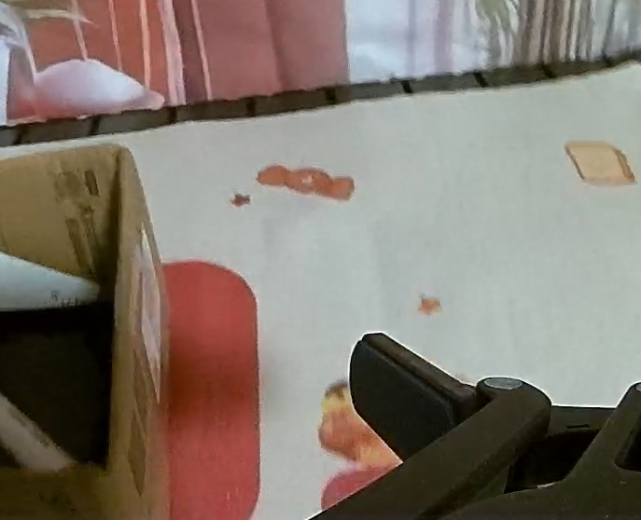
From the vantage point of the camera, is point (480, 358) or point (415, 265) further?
point (415, 265)

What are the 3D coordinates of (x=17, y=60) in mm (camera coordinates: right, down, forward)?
(-232, -155, 488)

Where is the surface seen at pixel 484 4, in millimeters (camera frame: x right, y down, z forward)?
(134, -187, 501)

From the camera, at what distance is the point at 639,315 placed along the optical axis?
1.075ft

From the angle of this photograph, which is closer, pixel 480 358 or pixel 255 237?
pixel 480 358

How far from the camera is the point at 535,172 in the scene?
42.3 centimetres

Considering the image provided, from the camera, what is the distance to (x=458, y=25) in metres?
0.512

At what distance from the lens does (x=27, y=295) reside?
30.7 centimetres

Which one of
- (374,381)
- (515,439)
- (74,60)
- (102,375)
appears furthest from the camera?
(74,60)

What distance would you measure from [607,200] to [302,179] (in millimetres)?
191

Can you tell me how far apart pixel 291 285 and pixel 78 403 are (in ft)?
0.416

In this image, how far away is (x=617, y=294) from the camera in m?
0.339

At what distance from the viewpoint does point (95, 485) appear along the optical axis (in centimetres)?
17.0

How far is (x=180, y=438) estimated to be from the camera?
29.1 cm

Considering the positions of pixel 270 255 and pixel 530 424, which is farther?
pixel 270 255

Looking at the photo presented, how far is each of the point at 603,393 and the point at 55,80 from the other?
17.48 inches

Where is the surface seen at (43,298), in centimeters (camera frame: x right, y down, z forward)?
(-12.8, 2.0, 30.8)

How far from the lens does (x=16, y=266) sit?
297mm

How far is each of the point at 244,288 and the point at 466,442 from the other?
28.5cm

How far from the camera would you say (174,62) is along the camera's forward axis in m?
0.509

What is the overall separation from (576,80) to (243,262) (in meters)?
0.310

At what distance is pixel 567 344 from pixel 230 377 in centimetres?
16.0

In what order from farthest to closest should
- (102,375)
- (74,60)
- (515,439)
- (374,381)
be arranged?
(74,60) > (102,375) > (374,381) > (515,439)
